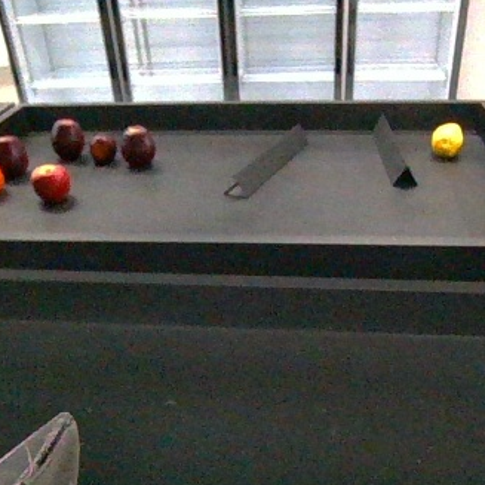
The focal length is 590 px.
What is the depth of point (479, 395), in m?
0.693
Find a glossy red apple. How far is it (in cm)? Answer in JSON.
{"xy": [138, 147], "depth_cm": 126.2}
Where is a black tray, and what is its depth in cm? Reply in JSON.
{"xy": [312, 456], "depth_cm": 62.1}
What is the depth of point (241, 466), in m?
0.611
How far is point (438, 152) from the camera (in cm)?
133.2
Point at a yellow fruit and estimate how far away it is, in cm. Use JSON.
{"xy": [447, 135], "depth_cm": 130.5}
